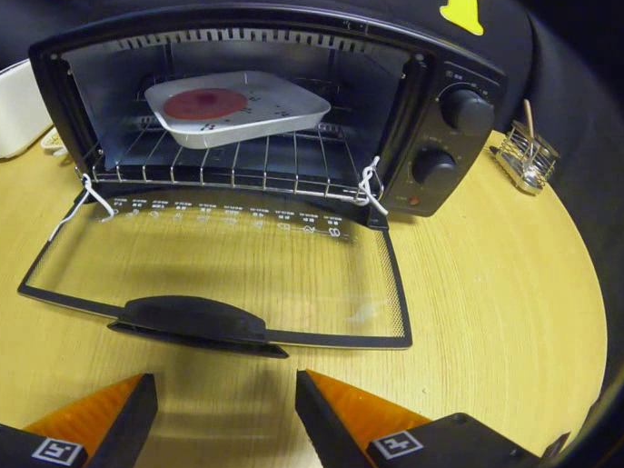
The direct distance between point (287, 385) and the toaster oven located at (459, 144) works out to 0.23m.
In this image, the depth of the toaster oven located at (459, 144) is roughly 0.20m.
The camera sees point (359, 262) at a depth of 0.25m.
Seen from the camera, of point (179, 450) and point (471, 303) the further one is point (471, 303).
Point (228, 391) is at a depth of 0.16m.
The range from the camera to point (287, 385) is 0.17m.
